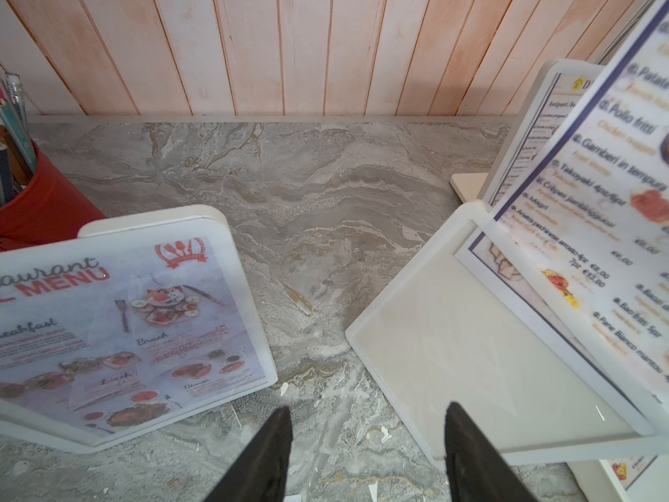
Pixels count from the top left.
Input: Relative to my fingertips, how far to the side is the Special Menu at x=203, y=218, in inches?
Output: Something like 3.1 inches to the left.
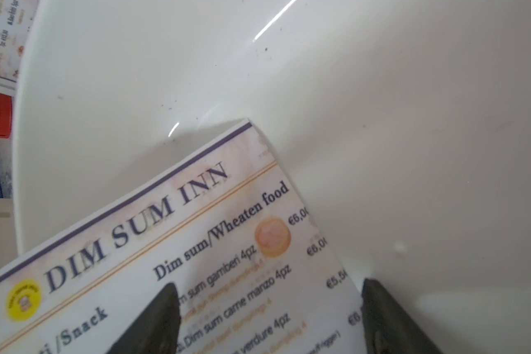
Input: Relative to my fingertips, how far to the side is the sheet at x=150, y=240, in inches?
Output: Something like 2.0 inches to the left.
